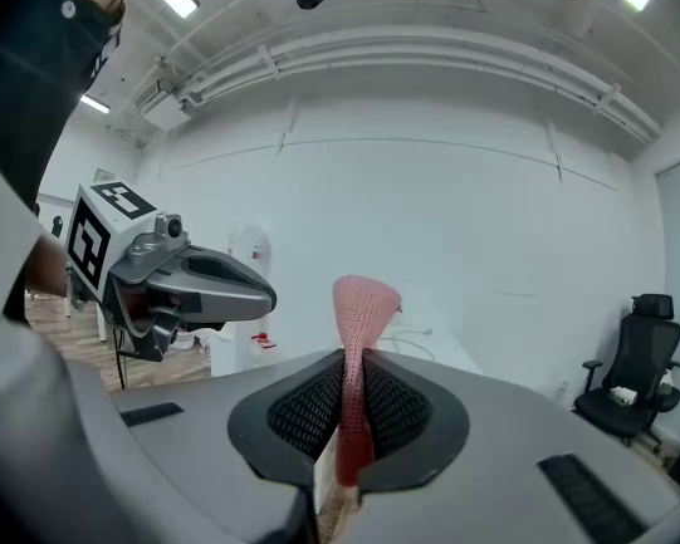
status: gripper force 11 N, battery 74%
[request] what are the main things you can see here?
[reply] pink cloth, two grippers, office chair, white wall, ceiling pipes
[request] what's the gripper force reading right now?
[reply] 11 N
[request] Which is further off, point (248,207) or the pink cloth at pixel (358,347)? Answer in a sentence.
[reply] Between the pink cloth at pixel (358,347) and point (248,207), the one that lies farther from the camera is point (248,207).
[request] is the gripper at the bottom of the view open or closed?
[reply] closed, pinching something
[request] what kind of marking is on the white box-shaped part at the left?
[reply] black and white square fiducial markers
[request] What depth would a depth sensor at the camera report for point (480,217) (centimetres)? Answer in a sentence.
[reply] Measured from the camera, point (480,217) is 110.8 cm away.
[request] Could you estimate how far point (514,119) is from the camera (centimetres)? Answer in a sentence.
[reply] The estimated depth of point (514,119) from the camera is 96.0 cm.
